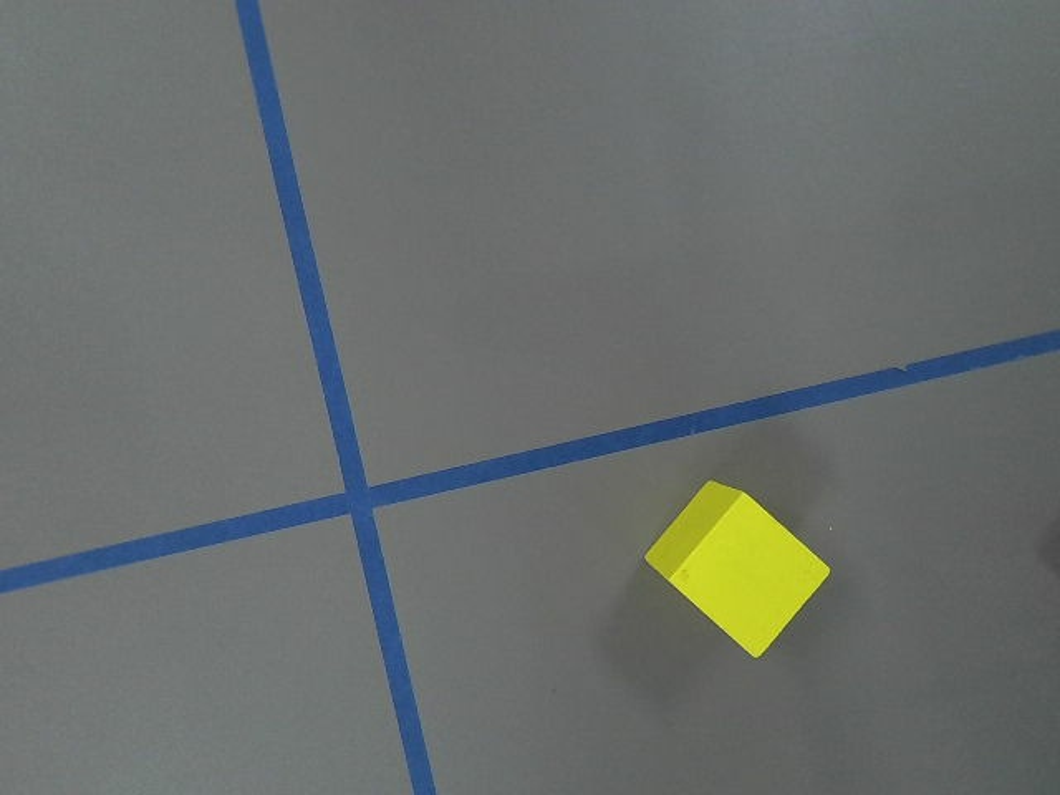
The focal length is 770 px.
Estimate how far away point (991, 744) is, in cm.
38.1
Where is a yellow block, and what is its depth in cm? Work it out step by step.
Location: (722, 554)
Edge pixels: (681, 513), (794, 615)
Size in the image = √((794 - 681)² + (615 - 513)²) = 152 px
Real size ≈ 6.5 cm
Depth = focal length · real size / size in the image = 770 · 6.5 / 152 = 32.9 cm
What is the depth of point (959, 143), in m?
0.374
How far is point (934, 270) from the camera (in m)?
0.374
